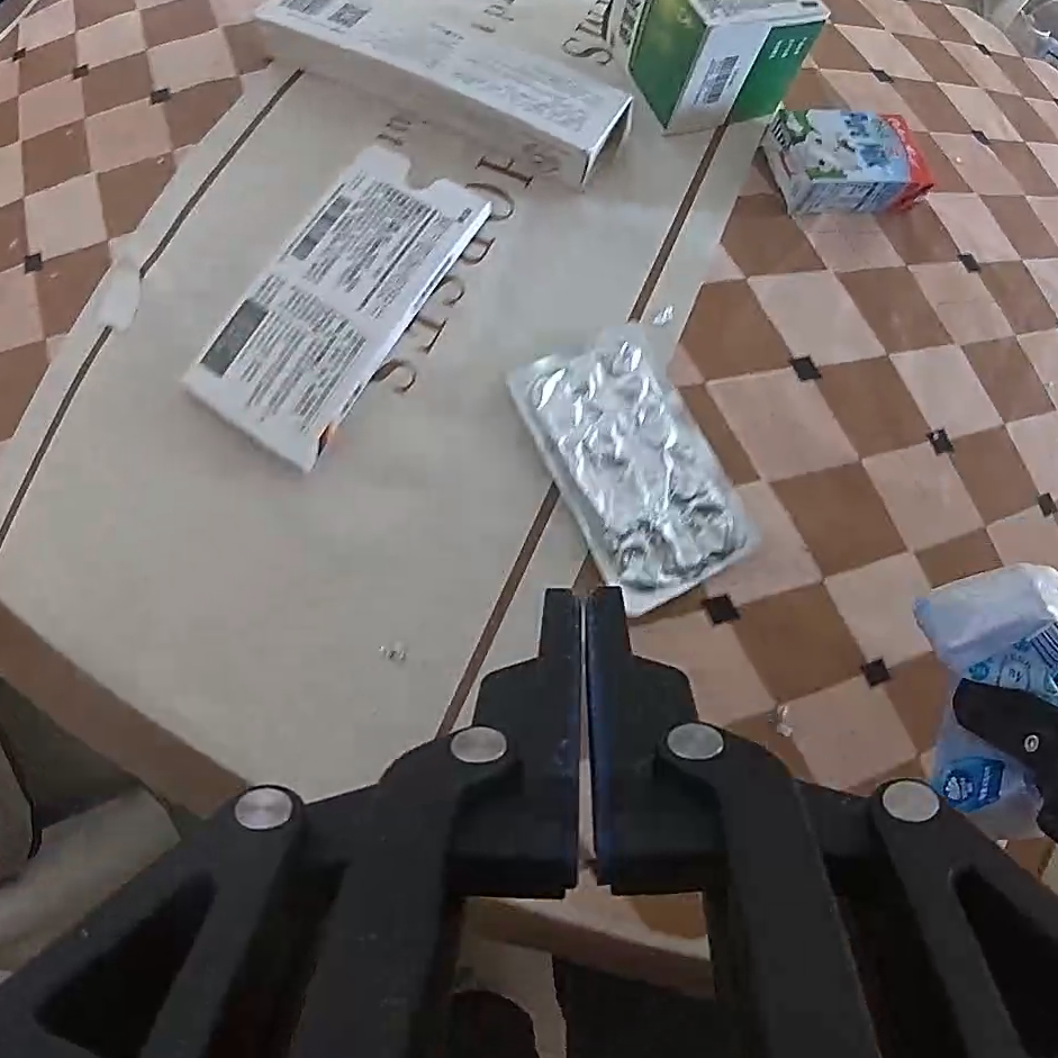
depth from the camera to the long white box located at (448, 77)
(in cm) Estimated at 30.5 cm.
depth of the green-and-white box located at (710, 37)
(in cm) Estimated at 28.8 cm.
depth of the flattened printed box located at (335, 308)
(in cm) Estimated at 28.4 cm.
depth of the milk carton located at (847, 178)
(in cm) Estimated at 32.7 cm.
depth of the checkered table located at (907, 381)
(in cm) Estimated at 33.0 cm.
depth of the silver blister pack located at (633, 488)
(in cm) Estimated at 29.0 cm.
